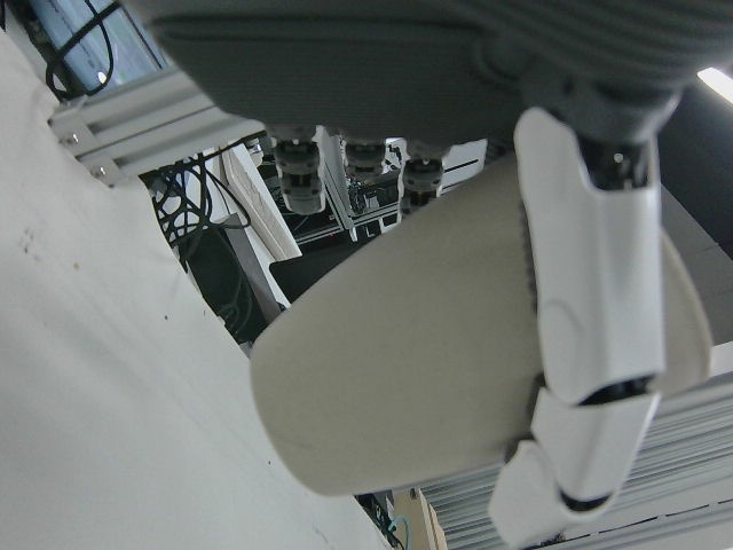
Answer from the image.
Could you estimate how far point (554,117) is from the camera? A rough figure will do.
Roughly 3 in.
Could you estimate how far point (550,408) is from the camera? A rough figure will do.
Roughly 4 in.
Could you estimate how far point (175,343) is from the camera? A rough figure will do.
Roughly 19 in.
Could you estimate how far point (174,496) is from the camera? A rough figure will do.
Roughly 16 in.
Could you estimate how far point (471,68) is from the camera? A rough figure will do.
Roughly 3 in.
